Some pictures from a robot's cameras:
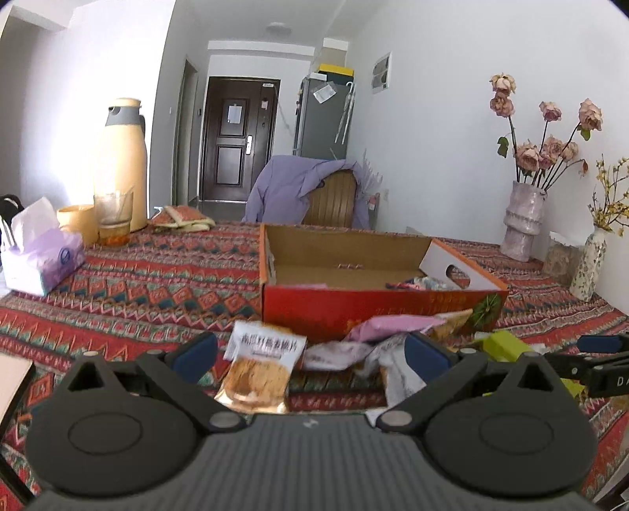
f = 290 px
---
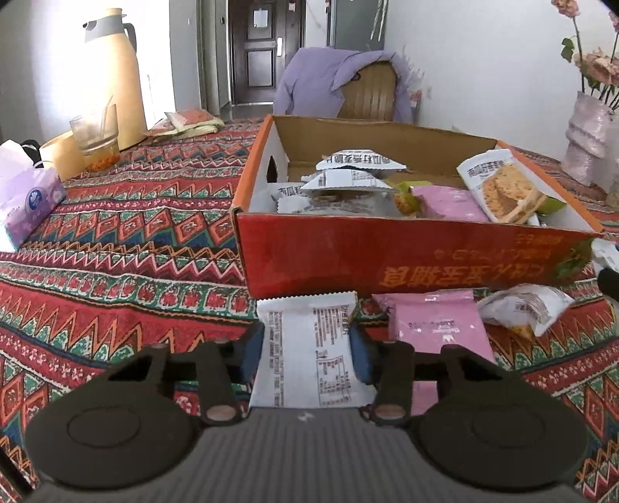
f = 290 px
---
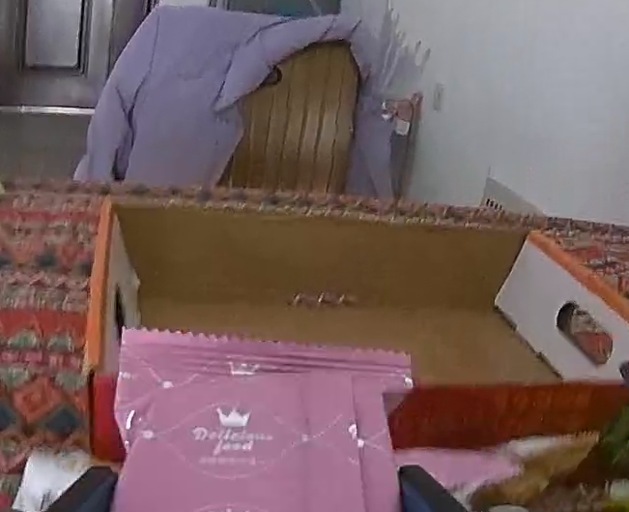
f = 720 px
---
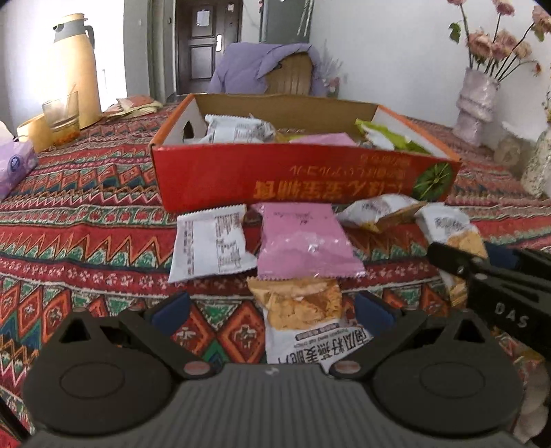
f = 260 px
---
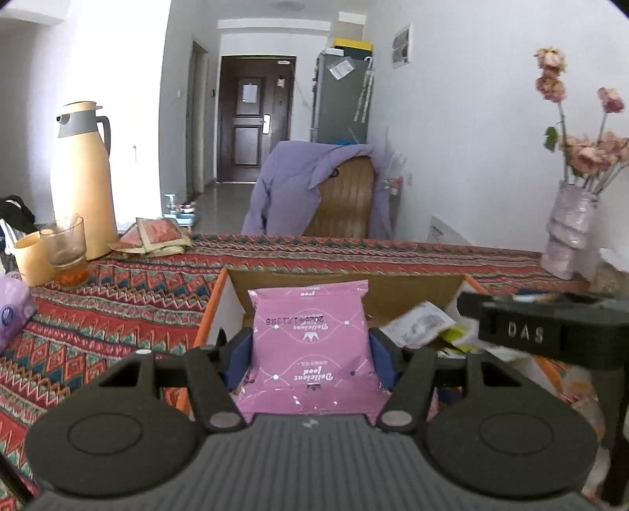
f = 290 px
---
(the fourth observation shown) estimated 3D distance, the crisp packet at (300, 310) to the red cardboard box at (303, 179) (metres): 0.12
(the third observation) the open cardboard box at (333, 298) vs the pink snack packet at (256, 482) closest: pink snack packet
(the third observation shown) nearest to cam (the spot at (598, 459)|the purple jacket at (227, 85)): spot at (598, 459)
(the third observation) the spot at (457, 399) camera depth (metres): 0.32
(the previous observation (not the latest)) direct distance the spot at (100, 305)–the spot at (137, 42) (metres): 3.25
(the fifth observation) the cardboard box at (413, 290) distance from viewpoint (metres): 0.38
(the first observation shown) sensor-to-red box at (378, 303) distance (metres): 0.30
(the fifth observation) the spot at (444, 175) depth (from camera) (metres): 1.43
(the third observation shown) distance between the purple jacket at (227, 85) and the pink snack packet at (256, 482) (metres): 1.22
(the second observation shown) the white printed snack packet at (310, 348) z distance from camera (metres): 0.14
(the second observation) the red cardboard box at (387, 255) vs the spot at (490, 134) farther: spot at (490, 134)
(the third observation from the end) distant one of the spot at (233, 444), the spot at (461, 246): spot at (461, 246)
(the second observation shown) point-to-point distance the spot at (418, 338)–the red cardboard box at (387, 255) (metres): 0.05
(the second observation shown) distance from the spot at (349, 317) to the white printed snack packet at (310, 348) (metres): 0.03
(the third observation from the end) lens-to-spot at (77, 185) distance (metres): 0.73
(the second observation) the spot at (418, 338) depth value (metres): 0.15
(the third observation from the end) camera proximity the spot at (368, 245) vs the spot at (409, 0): spot at (368, 245)
